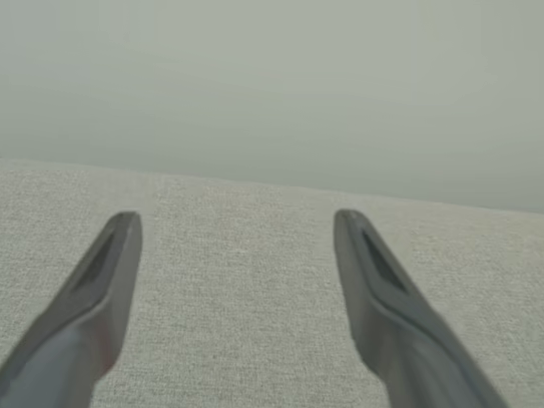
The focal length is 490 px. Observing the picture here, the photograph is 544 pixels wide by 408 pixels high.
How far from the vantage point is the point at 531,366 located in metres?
0.326

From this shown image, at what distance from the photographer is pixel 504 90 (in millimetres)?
688

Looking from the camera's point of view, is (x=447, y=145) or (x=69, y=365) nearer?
(x=69, y=365)

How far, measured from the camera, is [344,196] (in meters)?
0.498

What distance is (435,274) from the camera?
0.392 m

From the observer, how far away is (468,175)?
0.761 metres

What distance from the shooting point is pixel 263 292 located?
0.333 metres

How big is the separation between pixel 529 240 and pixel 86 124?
557 mm

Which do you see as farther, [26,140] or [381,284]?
[26,140]

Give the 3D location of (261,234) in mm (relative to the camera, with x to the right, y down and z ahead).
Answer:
(-9, 24, 392)

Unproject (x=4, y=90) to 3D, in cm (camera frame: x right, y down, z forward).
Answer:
(-36.9, -15.8, 63.4)

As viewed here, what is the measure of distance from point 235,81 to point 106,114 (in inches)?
7.39

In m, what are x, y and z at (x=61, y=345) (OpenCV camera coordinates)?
(-0.030, 0.020, 0.068)

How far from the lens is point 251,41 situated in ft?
2.045

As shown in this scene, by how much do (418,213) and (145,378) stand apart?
12.55 inches

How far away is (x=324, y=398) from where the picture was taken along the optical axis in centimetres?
27.4

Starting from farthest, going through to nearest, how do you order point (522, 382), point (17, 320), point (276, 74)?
point (276, 74)
point (522, 382)
point (17, 320)

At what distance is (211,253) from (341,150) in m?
0.407

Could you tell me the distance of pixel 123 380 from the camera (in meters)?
0.256

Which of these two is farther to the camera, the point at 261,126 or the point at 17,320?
the point at 261,126

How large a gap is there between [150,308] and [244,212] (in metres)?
0.145

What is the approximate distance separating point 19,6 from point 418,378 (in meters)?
0.663

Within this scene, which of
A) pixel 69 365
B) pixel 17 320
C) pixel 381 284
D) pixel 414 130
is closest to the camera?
pixel 69 365
